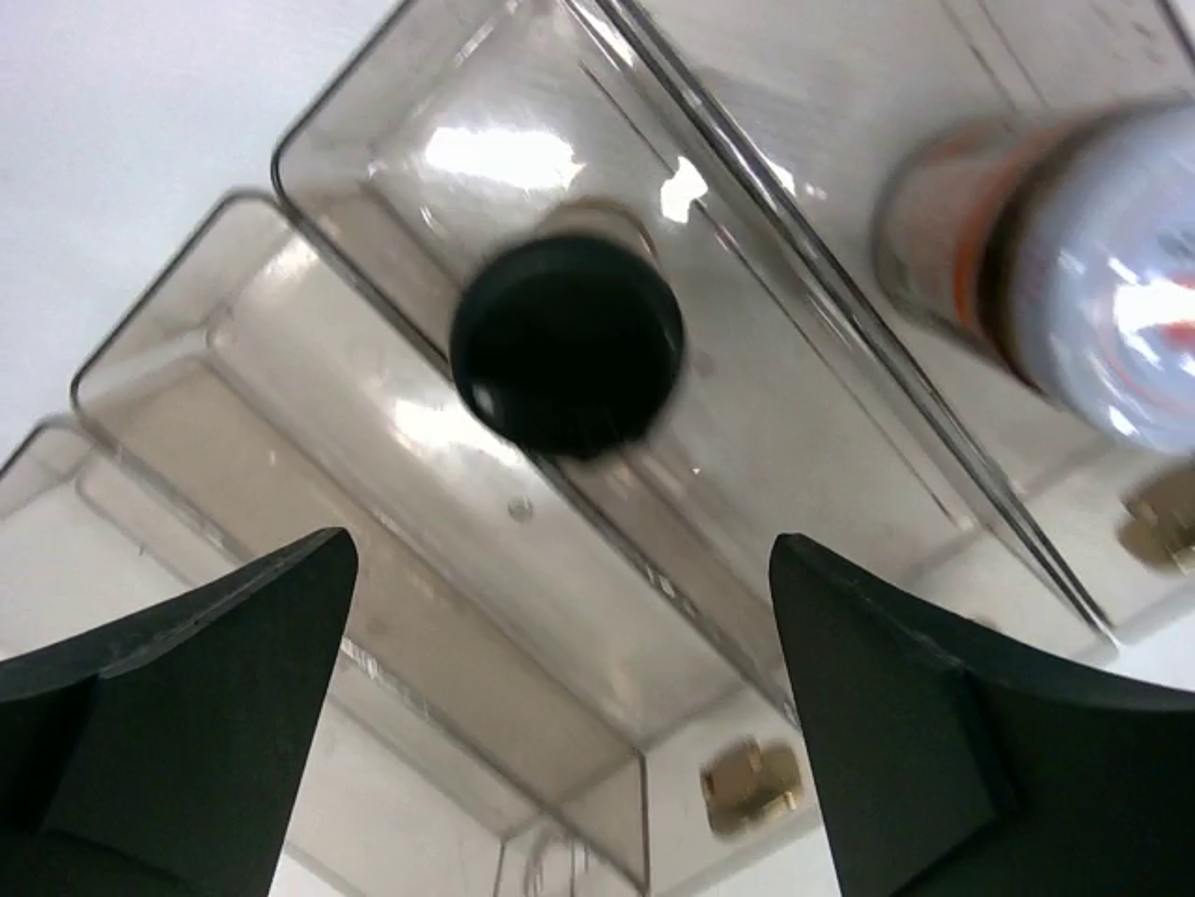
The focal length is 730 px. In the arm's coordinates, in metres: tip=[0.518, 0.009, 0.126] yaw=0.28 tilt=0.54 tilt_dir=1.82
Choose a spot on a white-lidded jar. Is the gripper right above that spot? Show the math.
White-lidded jar: pixel (1102, 299)
Where the gripper would land: (568, 417)
Error right in the picture ≈ 0.093 m
Error up in the picture ≈ 0.051 m
Picture right, in the arm's axes = (cos(yaw), sin(yaw)) = (cos(0.28), sin(0.28)) = (0.961, 0.276)
Picture up, in the arm's axes = (-sin(yaw), cos(yaw)) = (-0.276, 0.961)
Move = error right × picture right + error up × picture up = 0.093 × (0.961, 0.276) + 0.051 × (-0.276, 0.961) = (0.075, 0.075) m
Goal = tip + move = (0.518, 0.009) + (0.075, 0.075) = (0.593, 0.084) m
Distance to move = √(0.075² + 0.075²) = 0.106 m
Lined up (within 0.02 m)? 0.106 ≥ 0.02, so no
